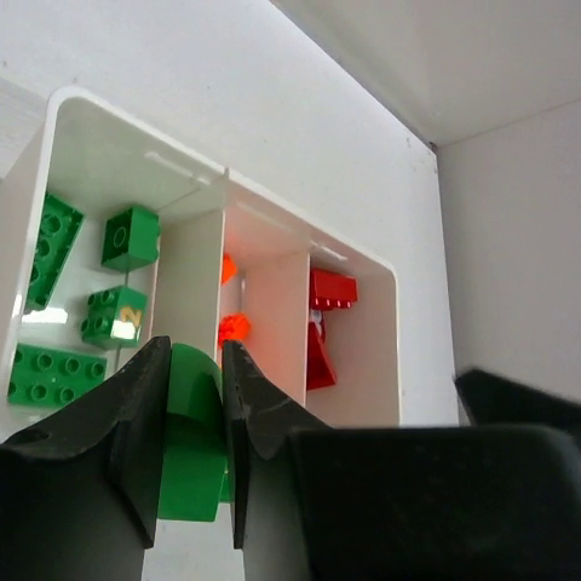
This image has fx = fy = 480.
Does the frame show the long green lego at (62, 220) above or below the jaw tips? Above
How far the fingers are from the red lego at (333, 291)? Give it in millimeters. 229 millimeters
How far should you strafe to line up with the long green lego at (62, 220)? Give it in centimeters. 8 centimeters to the left
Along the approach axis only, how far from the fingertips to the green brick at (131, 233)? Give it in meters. 0.12 meters
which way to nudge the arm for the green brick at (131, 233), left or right Left
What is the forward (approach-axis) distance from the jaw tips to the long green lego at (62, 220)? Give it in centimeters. 12 centimeters
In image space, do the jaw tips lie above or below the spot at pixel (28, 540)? Above
